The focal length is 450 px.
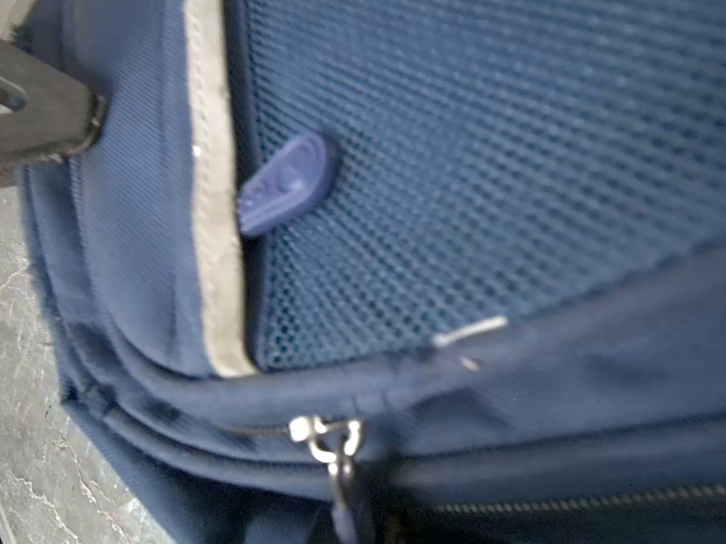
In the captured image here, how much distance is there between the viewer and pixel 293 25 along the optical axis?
0.260ft

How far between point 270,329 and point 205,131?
0.118 feet

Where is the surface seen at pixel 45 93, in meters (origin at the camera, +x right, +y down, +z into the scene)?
(-0.079, -0.042, 0.112)

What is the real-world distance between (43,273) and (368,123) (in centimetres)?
10.6

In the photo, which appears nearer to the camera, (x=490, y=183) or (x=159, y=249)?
(x=490, y=183)

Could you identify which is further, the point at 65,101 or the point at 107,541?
the point at 107,541

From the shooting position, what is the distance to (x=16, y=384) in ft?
1.00

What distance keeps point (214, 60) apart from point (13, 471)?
0.32 metres

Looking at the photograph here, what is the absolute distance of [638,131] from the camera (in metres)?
0.05

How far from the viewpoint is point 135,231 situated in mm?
93

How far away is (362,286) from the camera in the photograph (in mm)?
64

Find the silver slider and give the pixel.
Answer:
[328, 433]

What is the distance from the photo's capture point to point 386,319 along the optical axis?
62 mm

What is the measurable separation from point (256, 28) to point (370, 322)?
0.06m

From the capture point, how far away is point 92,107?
115 mm

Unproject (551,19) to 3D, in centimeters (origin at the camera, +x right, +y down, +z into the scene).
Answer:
(2.2, -2.8, 5.3)

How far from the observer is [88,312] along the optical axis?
10.7 cm

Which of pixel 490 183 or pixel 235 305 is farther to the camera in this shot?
pixel 235 305
